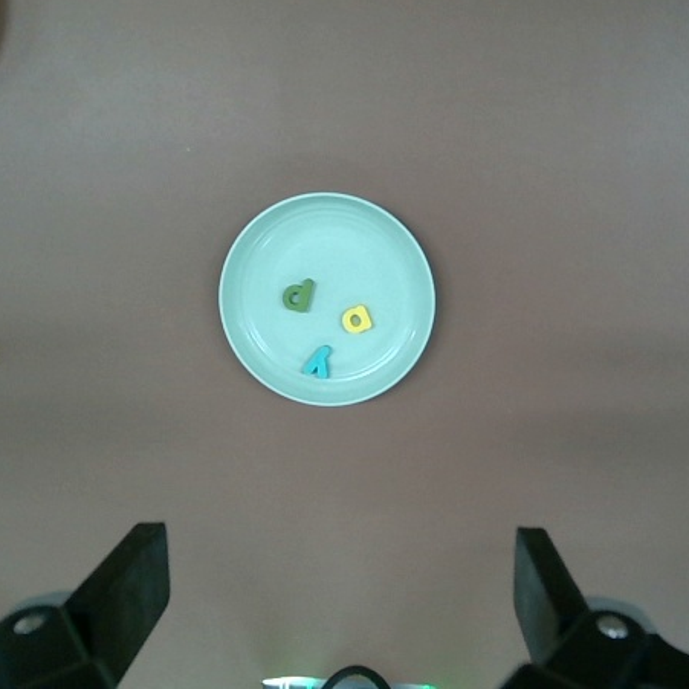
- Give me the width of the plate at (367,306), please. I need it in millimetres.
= 199
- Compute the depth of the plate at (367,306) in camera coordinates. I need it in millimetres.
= 562
